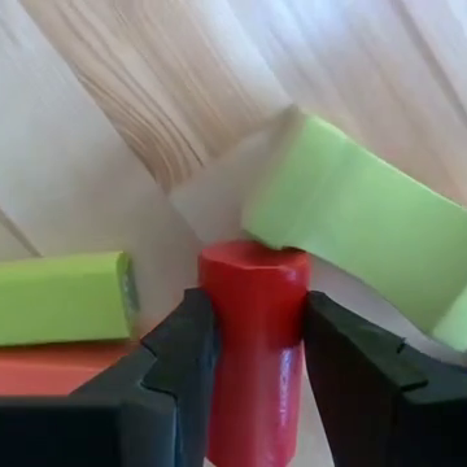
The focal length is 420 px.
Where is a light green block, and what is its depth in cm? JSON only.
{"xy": [40, 300], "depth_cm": 11.0}
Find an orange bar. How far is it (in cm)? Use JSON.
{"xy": [35, 370], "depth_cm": 11.3}
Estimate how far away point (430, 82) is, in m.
0.10
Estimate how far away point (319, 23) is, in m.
0.10
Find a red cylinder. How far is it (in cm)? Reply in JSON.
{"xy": [252, 276], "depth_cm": 9.1}
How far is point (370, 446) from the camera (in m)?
0.07
